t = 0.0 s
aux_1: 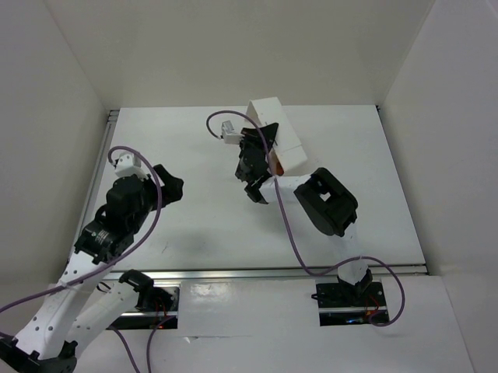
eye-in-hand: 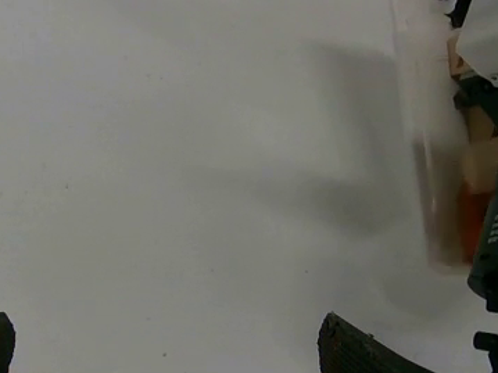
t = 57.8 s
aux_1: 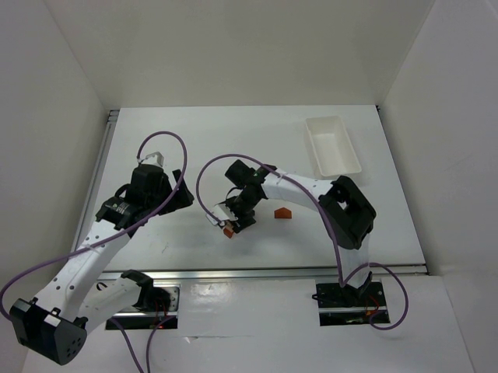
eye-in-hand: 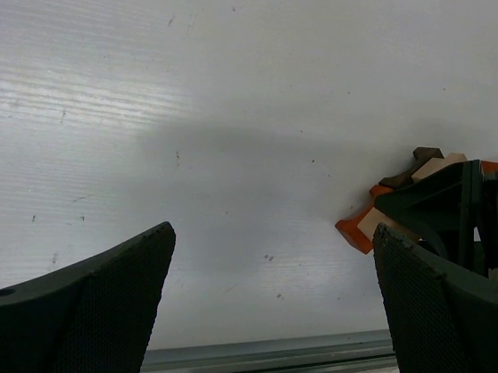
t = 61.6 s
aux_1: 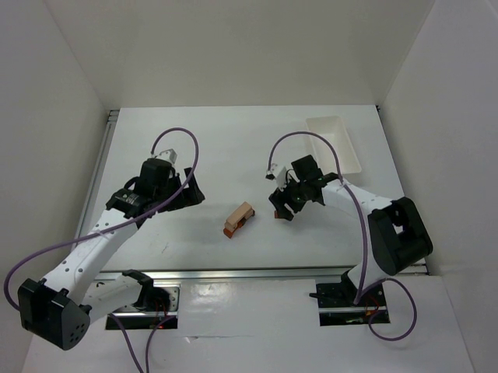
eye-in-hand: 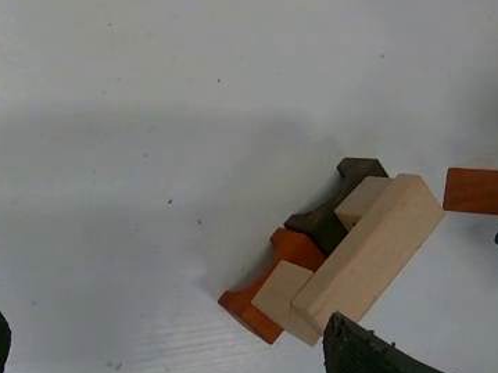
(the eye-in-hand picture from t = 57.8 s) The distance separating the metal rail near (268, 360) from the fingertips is 23.9 cm.
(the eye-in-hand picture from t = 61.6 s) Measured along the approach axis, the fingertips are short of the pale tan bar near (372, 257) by 8.9 cm.
